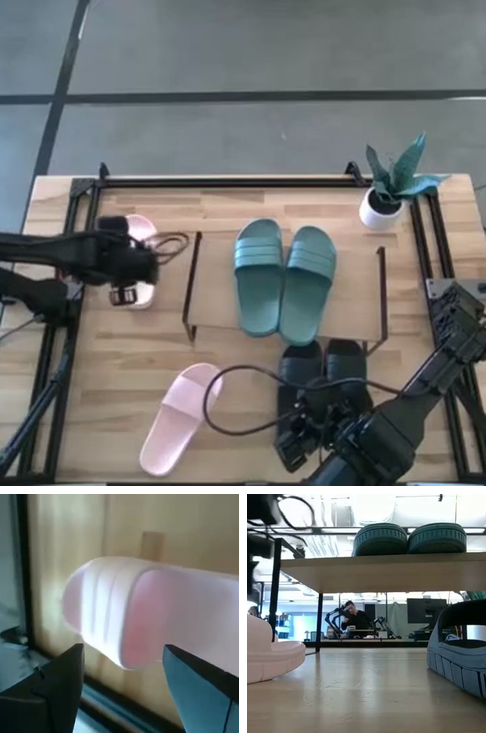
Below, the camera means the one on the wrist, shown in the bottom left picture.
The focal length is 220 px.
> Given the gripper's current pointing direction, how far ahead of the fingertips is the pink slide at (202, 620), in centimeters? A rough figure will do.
8cm more.
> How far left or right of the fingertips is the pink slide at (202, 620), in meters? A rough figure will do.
Approximately 0.07m right.
